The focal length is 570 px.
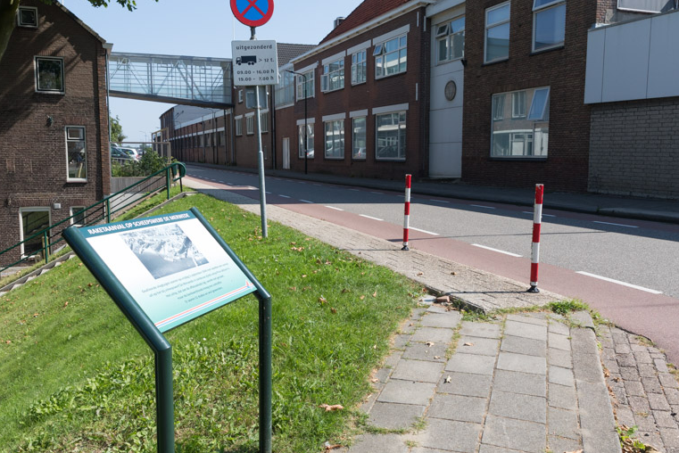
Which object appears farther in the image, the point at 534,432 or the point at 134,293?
the point at 534,432

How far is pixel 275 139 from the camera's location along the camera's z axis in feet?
145

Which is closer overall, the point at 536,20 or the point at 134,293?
the point at 134,293

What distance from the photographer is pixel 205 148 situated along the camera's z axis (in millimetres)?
65962

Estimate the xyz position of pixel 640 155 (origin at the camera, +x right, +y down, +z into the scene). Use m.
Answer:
(8.66, -2.05, 16.55)

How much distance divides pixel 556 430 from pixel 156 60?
1802 inches

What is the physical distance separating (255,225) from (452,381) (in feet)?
24.4

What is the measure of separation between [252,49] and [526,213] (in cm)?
877

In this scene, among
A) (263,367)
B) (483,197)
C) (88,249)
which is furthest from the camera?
(483,197)

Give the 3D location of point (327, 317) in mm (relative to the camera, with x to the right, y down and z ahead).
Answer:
(-112, 796, 5007)

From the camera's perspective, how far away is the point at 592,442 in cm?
311

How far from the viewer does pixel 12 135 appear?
77.3 ft

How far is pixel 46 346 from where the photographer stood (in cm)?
711

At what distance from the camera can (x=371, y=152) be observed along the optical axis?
30007mm

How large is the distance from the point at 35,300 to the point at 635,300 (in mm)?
10592

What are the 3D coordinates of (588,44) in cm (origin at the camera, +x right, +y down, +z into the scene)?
(766, -562, 1758)

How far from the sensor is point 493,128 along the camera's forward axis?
22.0 metres

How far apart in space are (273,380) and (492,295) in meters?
2.89

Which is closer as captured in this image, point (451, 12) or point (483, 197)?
point (483, 197)

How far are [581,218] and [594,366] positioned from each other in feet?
33.0

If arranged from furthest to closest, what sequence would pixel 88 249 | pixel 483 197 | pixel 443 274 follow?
1. pixel 483 197
2. pixel 443 274
3. pixel 88 249

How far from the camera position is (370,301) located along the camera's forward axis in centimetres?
546

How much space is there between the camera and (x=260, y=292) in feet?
9.47
